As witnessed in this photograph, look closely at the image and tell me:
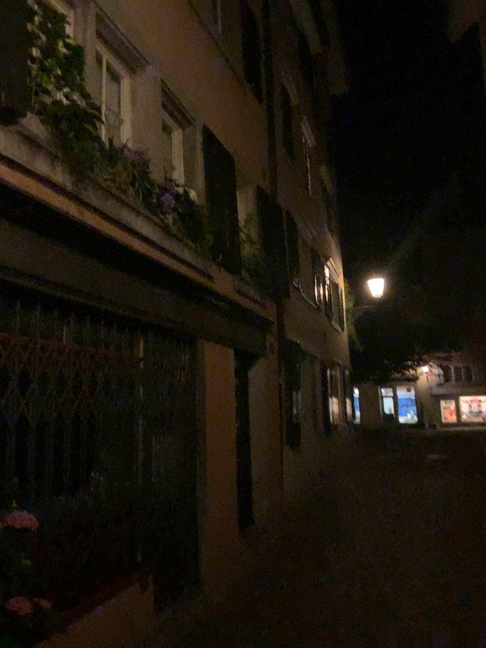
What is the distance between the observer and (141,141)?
459cm

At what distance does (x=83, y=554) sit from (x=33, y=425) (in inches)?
35.4

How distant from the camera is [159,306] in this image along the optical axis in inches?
164

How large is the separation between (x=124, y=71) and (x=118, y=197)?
1424 mm

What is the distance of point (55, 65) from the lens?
3191mm

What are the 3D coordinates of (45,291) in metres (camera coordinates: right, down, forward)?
(-1.08, -0.14, 2.96)

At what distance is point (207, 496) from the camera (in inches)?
192

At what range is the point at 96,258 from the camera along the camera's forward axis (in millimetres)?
3432

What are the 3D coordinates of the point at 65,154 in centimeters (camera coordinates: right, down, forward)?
(-104, -96, 319)

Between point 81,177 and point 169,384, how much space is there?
6.26 feet

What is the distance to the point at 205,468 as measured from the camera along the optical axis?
193 inches

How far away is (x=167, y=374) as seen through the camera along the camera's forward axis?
4.48 m

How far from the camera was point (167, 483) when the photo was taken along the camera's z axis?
4.30m

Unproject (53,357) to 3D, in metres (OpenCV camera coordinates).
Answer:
(-1.07, 0.23, 3.07)

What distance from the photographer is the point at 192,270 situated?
457 centimetres
